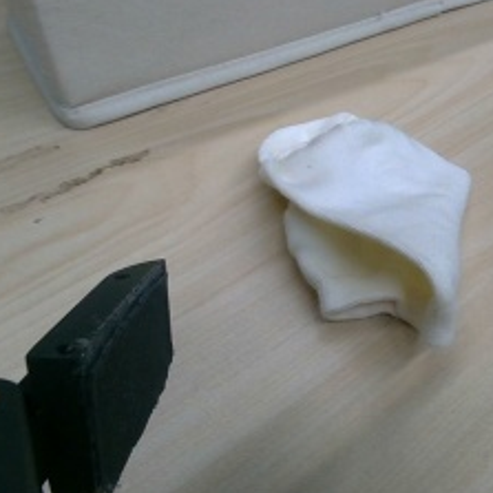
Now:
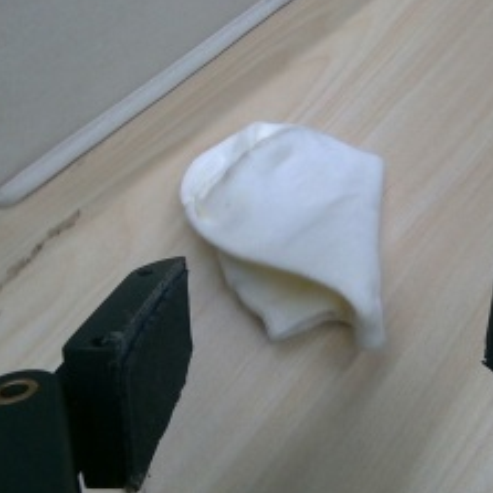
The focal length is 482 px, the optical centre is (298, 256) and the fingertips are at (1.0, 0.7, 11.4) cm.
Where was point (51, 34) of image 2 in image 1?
out of view
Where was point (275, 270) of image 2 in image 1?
[349, 236]
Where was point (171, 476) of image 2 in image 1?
[161, 442]
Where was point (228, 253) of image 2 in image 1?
[302, 207]
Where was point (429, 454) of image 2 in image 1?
[480, 489]
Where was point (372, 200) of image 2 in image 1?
[457, 206]
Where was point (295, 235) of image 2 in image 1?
[376, 209]
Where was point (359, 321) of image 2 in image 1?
[434, 306]
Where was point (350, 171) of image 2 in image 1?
[438, 174]
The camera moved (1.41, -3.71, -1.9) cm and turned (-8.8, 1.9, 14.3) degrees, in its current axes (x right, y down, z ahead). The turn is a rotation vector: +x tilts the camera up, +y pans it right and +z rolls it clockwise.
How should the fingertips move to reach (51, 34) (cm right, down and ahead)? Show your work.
In image 1: out of view, so can't triangulate
Depth ~ 18.5 cm
Right of the camera = (x - centre x) * depth / focal length = (51 - 298) * 18.5 / 482 = -9.5 cm
Down from the camera = (y - centre y) * depth / focal length = (34 - 256) * 18.5 / 482 = -8.5 cm
From the fingertips = (right, down, depth) - fingertips = (-9.5, -8.5, 18.5) - (1.0, 0.7, 11.4) = (-10.5, -9.2, 7.1) cm
Between the fingers? no
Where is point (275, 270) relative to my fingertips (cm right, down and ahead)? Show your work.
In image 1: (349, 236)
Lens distortion: small
With the camera's turn undone = (349, 236) rotated by (8.8, -1.9, -14.3) degrees = (318, 151)
Shift in y = 151 - 270 = -119 px
Pixels from centre = 151 - 256 = -105 px
Depth = (focal length * move down - pixels from centre * move ahead) / shift = (482 * (-3.71) - (-105) * (-1.9)) / (-119) = (-1788.22 - 199.5) / (-119) = -1987.72 / (-119) = 16.7 cm
Right of the camera = (x - centre x) * depth / focal length = (275 - 298) * 16.7 / 482 = -0.8 cm
Down from the camera = (y - centre y) * depth / focal length = (270 - 256) * 16.7 / 482 = 0.5 cm
From the fingertips = (right, down, depth) - fingertips = (-0.8, 0.5, 16.7) - (1.0, 0.7, 11.4) = (-1.8, -0.2, 5.3) cm
Between the fingers? no
